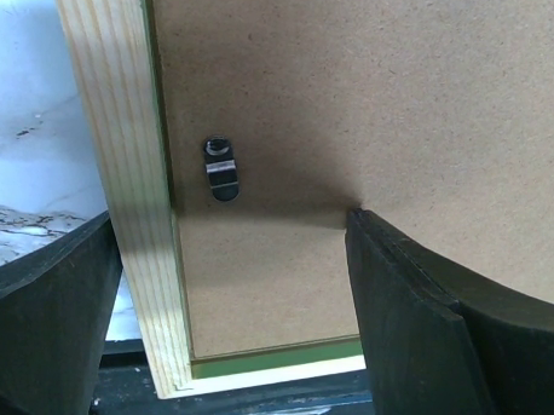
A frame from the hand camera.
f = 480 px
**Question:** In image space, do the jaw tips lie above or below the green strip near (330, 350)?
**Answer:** Above.

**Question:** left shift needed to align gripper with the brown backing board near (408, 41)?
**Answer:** No.

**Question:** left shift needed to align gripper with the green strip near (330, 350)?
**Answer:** No.

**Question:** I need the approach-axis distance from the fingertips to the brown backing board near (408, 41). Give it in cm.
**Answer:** 1.7 cm.

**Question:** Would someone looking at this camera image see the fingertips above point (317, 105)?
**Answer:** No.

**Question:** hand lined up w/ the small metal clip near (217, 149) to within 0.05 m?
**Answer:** Yes.

